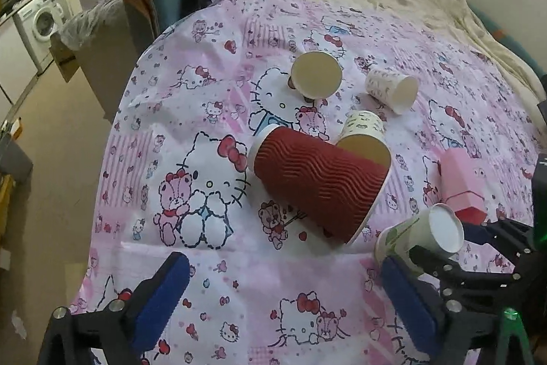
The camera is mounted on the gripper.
Q: In this image, is the red ribbed cup at 328,183 narrower than 17 centimetres?
A: yes
Q: At what distance from the camera does the Hello Kitty cloth at 286,324 appear, in cm? A rough figure will do. Spell it out.
A: nineteen centimetres
Q: ok so the white cup at 397,89 and the pink cup at 462,188, which one is further away from the camera in this shot
A: the white cup
Q: Estimate the true distance between the red ribbed cup at 328,183 and the white cup at 397,89. (Unit: cm) A rough figure will do. Spell it out.
A: twenty-two centimetres
